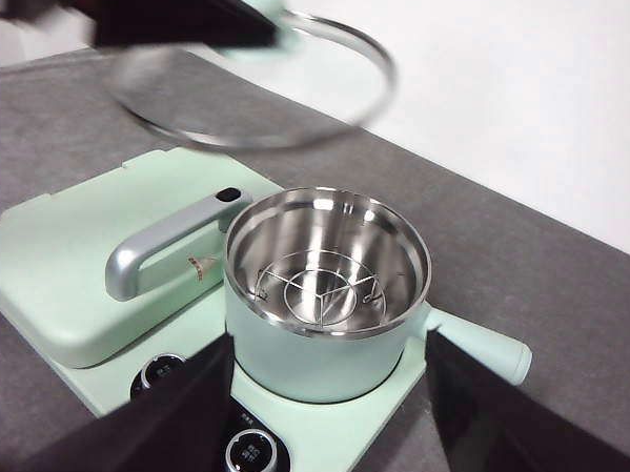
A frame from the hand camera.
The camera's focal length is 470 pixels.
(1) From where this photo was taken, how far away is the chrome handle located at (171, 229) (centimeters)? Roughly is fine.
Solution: approximately 37 centimeters
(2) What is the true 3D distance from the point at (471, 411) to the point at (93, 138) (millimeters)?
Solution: approximately 703 millimeters
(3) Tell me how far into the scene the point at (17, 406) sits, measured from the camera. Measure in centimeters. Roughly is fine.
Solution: approximately 39 centimeters
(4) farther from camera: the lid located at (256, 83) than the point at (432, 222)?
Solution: yep
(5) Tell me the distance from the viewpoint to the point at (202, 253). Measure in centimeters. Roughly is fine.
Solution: approximately 41 centimeters
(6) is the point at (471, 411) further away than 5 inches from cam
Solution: nope
